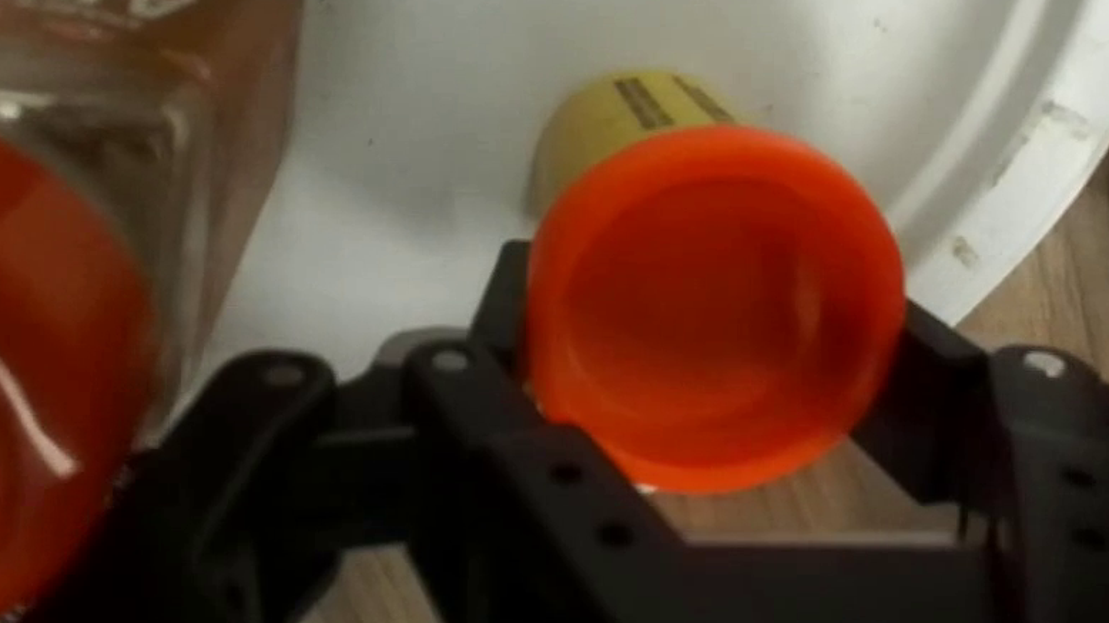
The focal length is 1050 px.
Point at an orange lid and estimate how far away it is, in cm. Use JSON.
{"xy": [714, 261], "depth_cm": 14.1}
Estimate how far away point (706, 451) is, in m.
0.14
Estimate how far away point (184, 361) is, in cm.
10.8
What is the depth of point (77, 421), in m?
0.08
